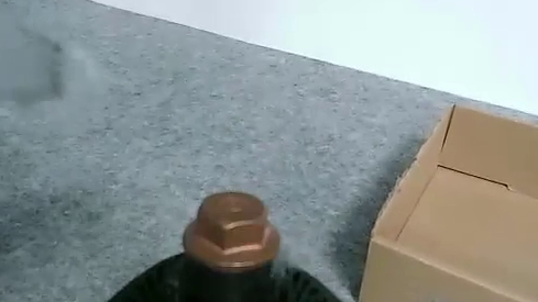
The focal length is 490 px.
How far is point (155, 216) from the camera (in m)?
0.32
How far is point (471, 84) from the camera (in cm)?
44.9
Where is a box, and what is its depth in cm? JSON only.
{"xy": [472, 196], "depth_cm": 34.2}
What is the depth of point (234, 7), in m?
0.54
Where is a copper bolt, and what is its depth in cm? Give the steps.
Location: (230, 236)
Edge pixels: (231, 192), (231, 269)
Span in the image = 269 - 192 = 77 px
True span ≈ 1.7 cm
Distance from the camera = focal length · true span / span in the image = 490 · 1.7 / 77 = 10.8 cm
